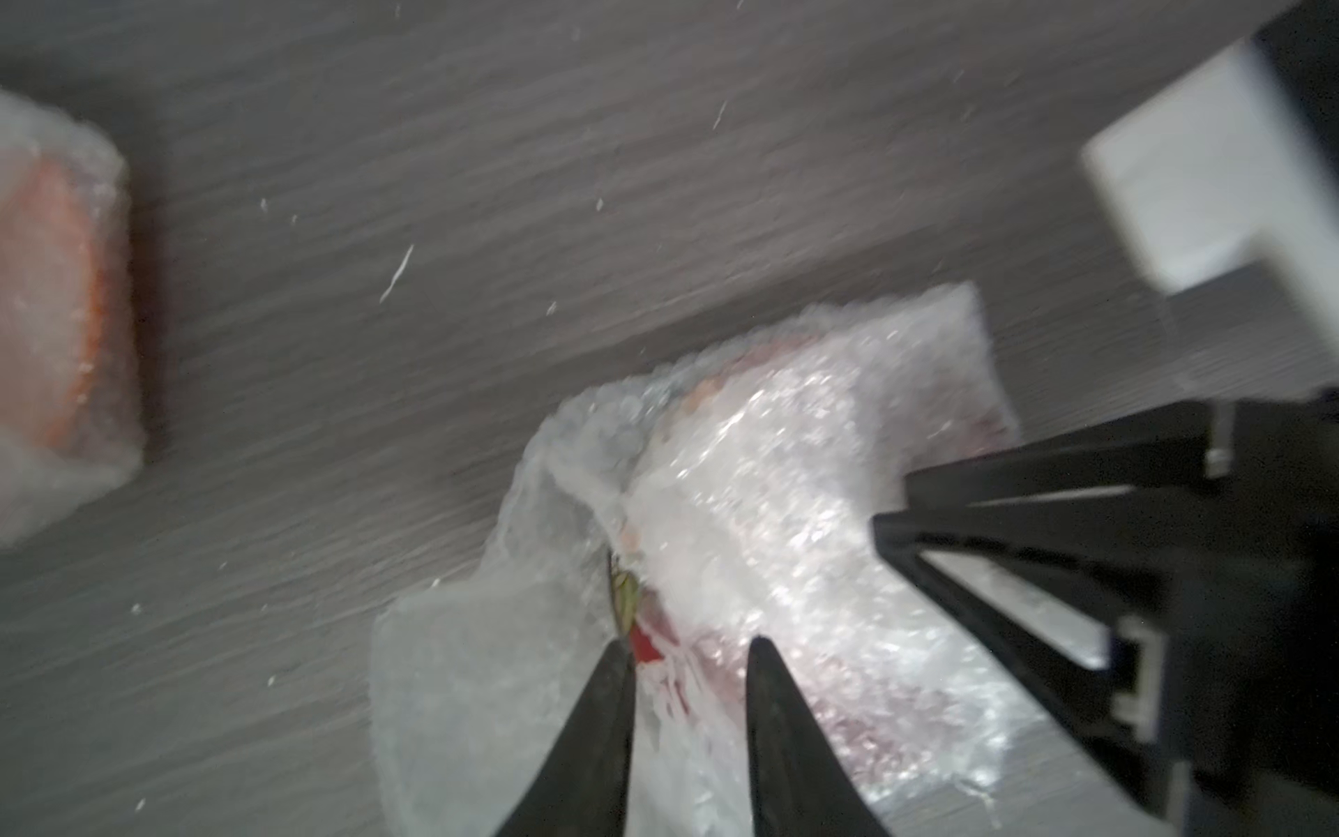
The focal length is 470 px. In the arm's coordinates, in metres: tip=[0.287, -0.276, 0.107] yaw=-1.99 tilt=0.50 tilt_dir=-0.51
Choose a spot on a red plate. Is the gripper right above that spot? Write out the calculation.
Red plate: pixel (646, 646)
Spot straight below the gripper: (665, 580)
Offset right in the picture: about -0.007 m
Offset up in the picture: about -0.022 m
Picture right, in the arm's axes = (cos(yaw), sin(yaw)) = (cos(-1.99), sin(-1.99)) = (-0.407, -0.913)
Picture up, in the arm's axes = (-sin(yaw), cos(yaw)) = (0.913, -0.407)
Move = offset right * picture right + offset up * picture up = -0.007 * (-0.407, -0.913) + (-0.022) * (0.913, -0.407) = (-0.017, 0.015) m
Target = tip + move = (0.287, -0.276) + (-0.017, 0.015) = (0.270, -0.261) m
Distance to move = sqrt((-0.017)^2 + 0.015^2) = 0.023 m
Lined up (within 0.02 m)? 0.023 >= 0.02, so no
